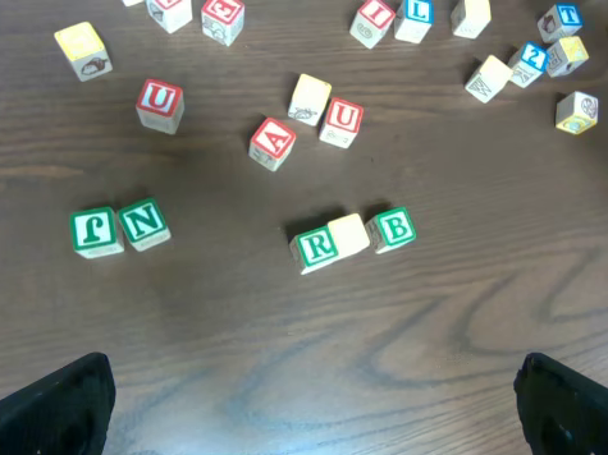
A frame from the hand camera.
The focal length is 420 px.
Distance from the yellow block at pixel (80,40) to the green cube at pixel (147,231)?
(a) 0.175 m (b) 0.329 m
(a)
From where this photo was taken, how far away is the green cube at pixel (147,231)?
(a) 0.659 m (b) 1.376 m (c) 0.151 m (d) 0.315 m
(d)
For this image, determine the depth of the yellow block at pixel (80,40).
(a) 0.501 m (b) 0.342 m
(b)
